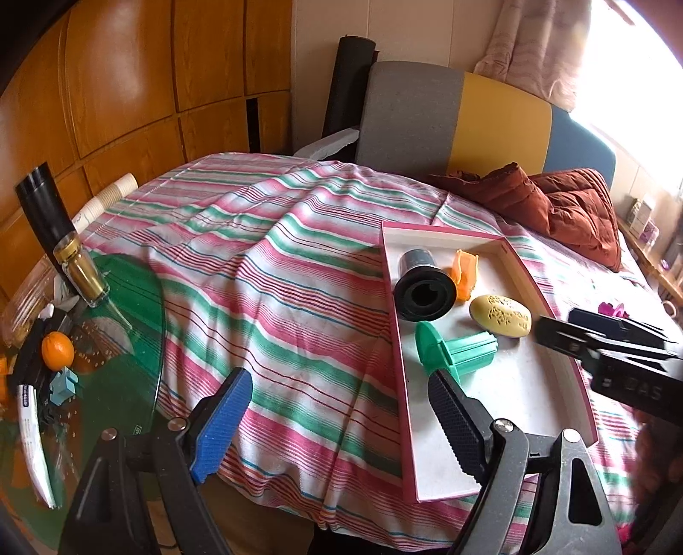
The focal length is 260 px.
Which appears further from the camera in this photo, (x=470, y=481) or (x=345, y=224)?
(x=345, y=224)

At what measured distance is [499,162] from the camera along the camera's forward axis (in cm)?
76.8

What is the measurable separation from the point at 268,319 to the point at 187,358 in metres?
0.087

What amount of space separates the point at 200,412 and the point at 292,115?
156.5 centimetres

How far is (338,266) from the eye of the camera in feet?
1.008

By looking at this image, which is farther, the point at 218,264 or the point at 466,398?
the point at 218,264

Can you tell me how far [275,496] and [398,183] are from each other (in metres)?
0.535

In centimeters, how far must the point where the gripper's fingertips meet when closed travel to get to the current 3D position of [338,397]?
7.7

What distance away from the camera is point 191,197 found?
45.1 centimetres

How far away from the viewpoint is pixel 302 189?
0.449m

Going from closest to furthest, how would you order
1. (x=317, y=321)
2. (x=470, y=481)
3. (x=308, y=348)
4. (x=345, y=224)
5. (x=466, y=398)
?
(x=466, y=398) → (x=470, y=481) → (x=308, y=348) → (x=317, y=321) → (x=345, y=224)

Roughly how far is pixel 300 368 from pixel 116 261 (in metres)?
0.359

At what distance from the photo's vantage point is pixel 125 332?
0.737 ft

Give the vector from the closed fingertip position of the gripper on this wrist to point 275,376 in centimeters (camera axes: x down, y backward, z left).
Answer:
(3.0, -7.5, 5.2)

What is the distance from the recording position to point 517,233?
38.6 cm

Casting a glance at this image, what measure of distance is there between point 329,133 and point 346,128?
128 millimetres

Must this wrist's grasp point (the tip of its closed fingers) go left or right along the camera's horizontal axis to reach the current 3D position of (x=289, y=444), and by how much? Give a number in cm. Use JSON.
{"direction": "left", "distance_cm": 3.6}

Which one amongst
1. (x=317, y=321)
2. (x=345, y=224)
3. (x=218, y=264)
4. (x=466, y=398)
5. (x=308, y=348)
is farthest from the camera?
(x=345, y=224)

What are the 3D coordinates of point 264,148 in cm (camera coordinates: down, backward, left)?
(-73.6, -110.0, 36.6)

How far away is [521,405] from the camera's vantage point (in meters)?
0.182

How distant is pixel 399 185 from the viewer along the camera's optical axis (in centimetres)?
47.1

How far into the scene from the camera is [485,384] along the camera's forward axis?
0.655 feet

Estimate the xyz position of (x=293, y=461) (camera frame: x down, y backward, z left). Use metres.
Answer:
(0.115, -0.158, 0.033)

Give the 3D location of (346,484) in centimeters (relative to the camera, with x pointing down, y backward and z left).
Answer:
(13.0, -15.0, -0.5)

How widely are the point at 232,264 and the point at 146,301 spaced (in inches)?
4.80

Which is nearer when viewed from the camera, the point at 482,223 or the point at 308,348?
the point at 308,348

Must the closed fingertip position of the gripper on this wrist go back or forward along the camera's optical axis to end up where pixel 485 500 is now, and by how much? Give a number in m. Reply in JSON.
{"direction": "back", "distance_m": 0.089}
